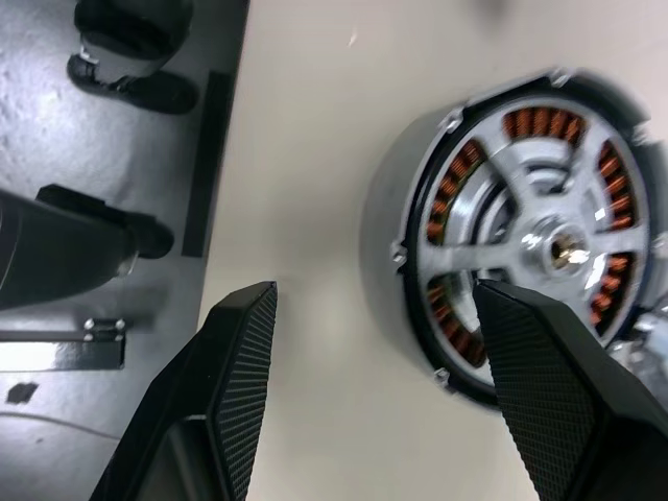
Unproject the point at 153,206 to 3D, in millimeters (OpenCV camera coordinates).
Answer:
(-307, -79, 722)

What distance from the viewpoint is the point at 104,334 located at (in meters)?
0.680

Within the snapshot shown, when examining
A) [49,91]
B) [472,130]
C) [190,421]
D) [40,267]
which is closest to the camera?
[190,421]

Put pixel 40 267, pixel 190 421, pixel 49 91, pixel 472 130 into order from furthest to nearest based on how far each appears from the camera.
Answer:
pixel 49 91 → pixel 40 267 → pixel 472 130 → pixel 190 421

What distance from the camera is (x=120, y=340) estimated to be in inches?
27.08

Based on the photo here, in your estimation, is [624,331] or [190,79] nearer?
[624,331]

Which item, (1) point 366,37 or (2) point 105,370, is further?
(2) point 105,370

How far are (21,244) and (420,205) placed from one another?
26.1 centimetres

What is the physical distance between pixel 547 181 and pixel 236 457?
10.6 centimetres

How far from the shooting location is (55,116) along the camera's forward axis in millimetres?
674

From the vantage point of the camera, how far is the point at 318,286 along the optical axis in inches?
4.86

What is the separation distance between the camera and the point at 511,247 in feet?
0.366

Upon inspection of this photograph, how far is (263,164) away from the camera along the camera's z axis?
0.118m

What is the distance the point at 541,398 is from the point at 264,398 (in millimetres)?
52

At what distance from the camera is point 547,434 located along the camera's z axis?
69 mm

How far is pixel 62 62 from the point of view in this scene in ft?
2.191

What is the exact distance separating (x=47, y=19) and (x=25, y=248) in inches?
23.86

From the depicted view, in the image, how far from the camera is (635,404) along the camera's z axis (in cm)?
5.7

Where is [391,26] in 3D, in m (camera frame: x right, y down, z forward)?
(0.020, -0.070, 0.127)

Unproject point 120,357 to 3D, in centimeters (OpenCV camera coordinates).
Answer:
(-35.2, 18.0, 69.2)

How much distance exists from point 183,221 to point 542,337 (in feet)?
2.395

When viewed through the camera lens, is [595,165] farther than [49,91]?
No

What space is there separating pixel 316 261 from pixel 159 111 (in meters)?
0.698
